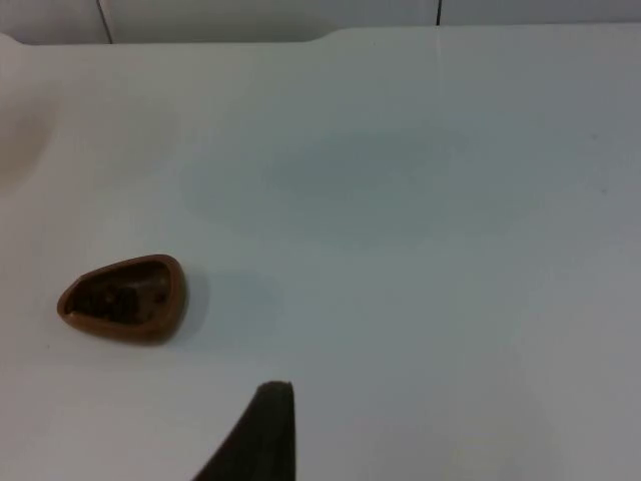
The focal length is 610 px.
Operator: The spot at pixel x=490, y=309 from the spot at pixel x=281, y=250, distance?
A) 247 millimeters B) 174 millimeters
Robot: B
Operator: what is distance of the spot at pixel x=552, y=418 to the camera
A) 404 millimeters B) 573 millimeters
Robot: A
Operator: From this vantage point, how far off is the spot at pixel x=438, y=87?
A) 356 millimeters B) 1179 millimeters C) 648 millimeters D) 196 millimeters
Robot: C
